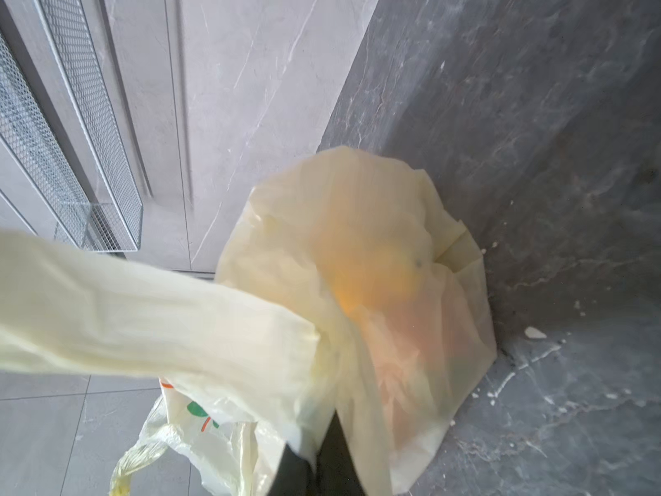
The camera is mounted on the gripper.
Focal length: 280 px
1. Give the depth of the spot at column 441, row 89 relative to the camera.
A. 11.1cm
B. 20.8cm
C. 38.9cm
B
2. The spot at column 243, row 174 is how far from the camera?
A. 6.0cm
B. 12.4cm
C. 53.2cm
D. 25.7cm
C
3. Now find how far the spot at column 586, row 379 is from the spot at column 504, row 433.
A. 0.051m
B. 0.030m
A
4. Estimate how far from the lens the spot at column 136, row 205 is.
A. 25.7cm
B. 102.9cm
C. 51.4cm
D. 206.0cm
C
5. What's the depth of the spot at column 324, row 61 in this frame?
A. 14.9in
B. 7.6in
A
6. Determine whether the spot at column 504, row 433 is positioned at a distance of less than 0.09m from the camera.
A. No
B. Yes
A
